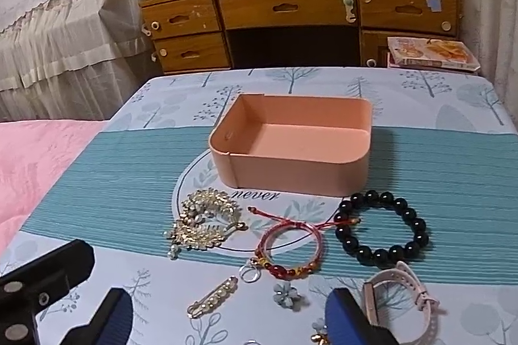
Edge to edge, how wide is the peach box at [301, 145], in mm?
Approximately 193 millimetres.
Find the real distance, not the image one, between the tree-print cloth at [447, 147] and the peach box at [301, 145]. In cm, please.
Around 18.7 centimetres, point to point.
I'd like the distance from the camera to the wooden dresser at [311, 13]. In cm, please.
Looks like 102.7 centimetres.
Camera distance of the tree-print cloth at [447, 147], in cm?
That's 36.2 centimetres.
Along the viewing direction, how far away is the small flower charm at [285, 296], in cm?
Roughly 27.7 centimetres.
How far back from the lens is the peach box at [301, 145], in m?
Around 0.422 metres.
